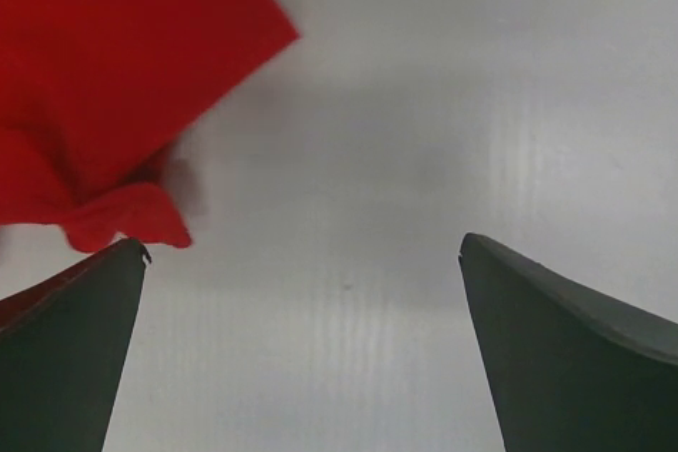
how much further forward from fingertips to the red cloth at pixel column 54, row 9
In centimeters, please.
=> About 11.4 cm, forward only.
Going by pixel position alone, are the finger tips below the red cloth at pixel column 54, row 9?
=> Yes.
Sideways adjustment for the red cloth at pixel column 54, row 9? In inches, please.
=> Maybe 3.9 in to the left.
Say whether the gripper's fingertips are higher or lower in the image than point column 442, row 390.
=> The gripper's fingertips are higher in the image.
